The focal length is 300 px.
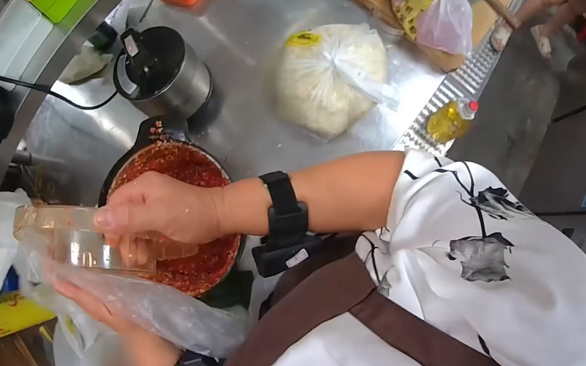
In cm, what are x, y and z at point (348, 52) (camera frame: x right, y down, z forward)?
(9.4, -22.3, 47.7)

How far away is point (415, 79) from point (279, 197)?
459mm

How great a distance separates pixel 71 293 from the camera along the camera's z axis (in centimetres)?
24.1

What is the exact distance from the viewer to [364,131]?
0.559m

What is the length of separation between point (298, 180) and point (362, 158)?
6.4cm

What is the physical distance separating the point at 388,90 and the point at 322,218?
26.2cm

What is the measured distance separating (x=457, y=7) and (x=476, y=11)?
19.5cm

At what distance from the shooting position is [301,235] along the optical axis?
0.296 metres

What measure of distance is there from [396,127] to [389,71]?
0.116 meters

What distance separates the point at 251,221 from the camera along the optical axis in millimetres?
265

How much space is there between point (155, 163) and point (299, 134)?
265 millimetres

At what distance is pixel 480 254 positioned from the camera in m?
0.147

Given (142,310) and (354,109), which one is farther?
(354,109)

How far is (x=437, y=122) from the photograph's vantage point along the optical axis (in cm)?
133.9

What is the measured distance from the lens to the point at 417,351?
136mm

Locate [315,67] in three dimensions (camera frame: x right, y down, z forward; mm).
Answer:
(38, -200, 496)

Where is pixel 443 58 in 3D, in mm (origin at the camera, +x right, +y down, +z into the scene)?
(315, -262, 542)

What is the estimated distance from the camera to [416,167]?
10.51 inches

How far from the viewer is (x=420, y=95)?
57.3 cm
